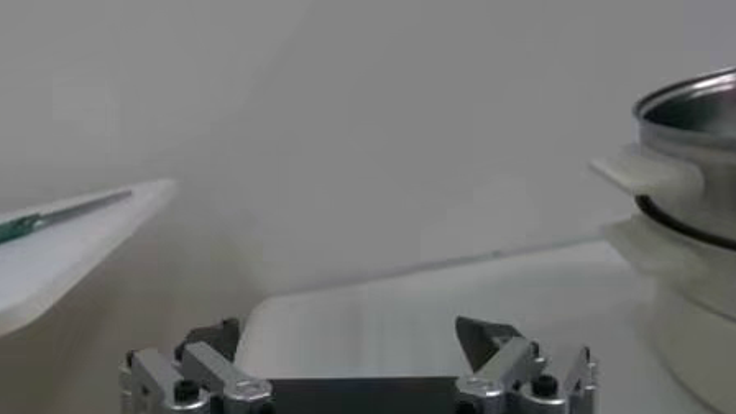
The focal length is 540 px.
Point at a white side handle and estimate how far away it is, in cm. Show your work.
Position in the image: (646, 173)
Edges: (602, 158), (700, 192)
Span in the image = √((700 - 602)² + (192 - 158)²) = 104 px
Physical span ≈ 7.0 cm
Distance from the camera = focal length × physical span / span in the image = 540 × 7.0 / 104 = 36.3 cm
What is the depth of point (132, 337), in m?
0.807
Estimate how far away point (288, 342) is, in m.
0.630
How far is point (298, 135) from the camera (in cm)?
69.5
